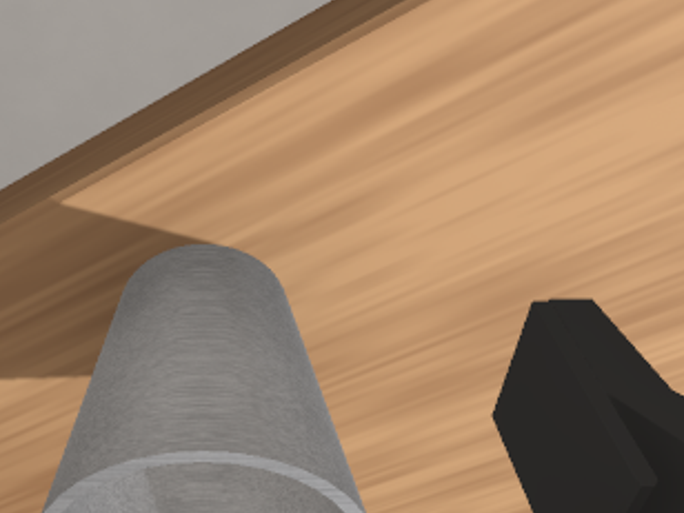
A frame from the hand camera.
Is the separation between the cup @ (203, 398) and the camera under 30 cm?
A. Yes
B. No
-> A
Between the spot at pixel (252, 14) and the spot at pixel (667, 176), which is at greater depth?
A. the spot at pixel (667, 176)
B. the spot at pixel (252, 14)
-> B
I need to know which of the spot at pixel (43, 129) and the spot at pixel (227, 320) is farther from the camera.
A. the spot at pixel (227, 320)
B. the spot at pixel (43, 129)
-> B
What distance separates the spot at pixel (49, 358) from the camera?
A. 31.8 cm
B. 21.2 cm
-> B
